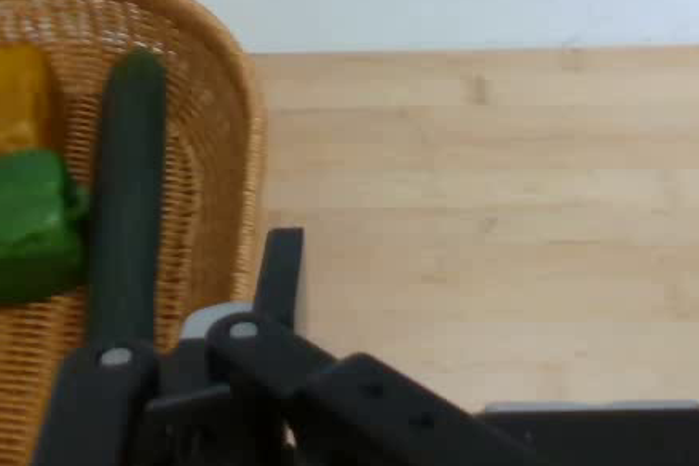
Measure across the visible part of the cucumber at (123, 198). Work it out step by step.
Real size ≈ 3.6 cm
Opposite edges: (93, 196), (159, 201)
Size in the image = √((159 − 93)² + (201 − 196)²) = 66 px
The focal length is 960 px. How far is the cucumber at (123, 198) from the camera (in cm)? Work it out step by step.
Distance from the camera = focal length × real size / size in the image = 960 × 3.6 / 66 = 52.4 cm
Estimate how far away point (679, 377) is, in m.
0.509
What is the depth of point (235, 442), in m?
0.133
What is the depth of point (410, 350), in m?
0.520
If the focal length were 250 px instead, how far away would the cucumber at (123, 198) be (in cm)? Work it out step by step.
Distance from the camera = focal length × real size / size in the image = 250 × 3.6 / 66 = 13.6 cm
